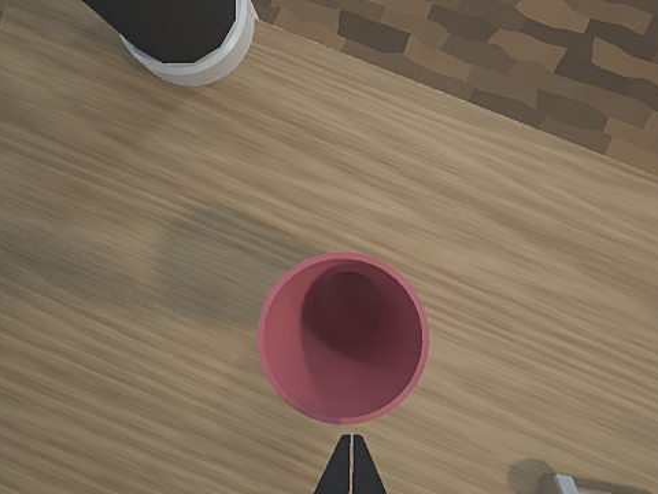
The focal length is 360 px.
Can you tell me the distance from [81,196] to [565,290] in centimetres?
34.9

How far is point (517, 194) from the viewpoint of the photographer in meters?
0.242

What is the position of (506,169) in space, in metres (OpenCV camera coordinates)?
(0.124, -0.054, 0.243)

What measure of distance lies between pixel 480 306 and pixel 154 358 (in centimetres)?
23.4

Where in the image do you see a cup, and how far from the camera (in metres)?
(343, 338), 0.249 metres

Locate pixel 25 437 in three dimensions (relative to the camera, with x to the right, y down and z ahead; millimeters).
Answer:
(-218, 137, 273)

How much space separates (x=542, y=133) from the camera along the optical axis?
0.790 ft

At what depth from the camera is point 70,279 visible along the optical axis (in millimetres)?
270

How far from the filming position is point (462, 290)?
0.805 ft

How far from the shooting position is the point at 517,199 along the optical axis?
24.2cm

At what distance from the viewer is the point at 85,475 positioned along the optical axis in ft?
0.882

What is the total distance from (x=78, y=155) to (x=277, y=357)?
0.714ft

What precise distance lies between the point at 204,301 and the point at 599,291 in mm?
276

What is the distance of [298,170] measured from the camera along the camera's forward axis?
25.6 cm

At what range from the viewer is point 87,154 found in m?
0.269
